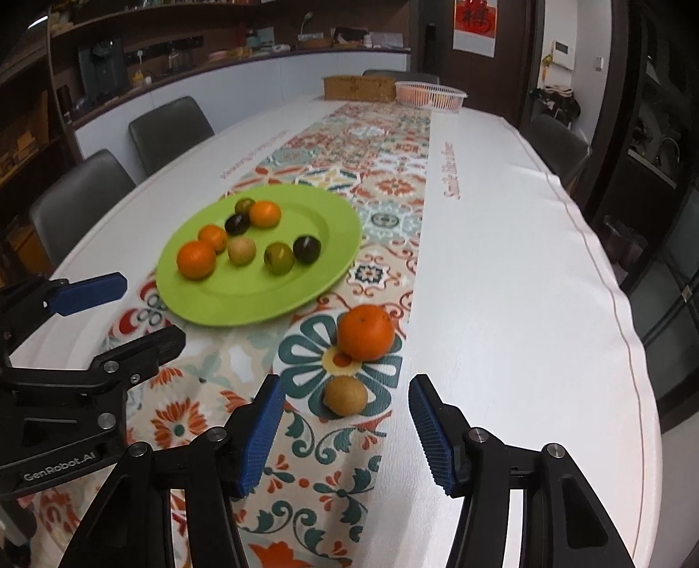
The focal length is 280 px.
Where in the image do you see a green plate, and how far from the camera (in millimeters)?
(337, 234), 278 millimeters

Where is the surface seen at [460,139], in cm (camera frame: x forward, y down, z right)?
(57.2, -34.8, 26.2)

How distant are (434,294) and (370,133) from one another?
1.553 feet

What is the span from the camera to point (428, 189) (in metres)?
0.38

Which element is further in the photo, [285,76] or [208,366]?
[285,76]

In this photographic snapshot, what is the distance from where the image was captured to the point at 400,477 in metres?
0.14

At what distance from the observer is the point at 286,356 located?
204 millimetres

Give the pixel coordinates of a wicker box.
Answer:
(359,87)

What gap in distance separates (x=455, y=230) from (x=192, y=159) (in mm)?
587

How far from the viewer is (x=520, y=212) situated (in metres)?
0.35

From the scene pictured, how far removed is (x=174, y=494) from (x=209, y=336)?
135mm

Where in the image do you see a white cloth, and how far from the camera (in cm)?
(526, 264), 27.3 cm

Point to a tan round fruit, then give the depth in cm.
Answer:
(345, 395), 16.2 cm

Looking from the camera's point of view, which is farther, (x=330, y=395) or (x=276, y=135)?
(x=276, y=135)

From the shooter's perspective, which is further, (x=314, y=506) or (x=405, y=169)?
(x=405, y=169)

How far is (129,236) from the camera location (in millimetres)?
337

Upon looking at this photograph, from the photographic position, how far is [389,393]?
0.18 metres

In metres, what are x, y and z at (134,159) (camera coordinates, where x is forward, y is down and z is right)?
(0.789, -0.513, -0.837)

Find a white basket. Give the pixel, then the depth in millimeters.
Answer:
(430, 95), 769 millimeters

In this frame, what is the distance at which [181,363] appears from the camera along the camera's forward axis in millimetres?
197

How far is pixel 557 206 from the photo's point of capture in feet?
1.24

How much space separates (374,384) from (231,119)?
1.65 meters
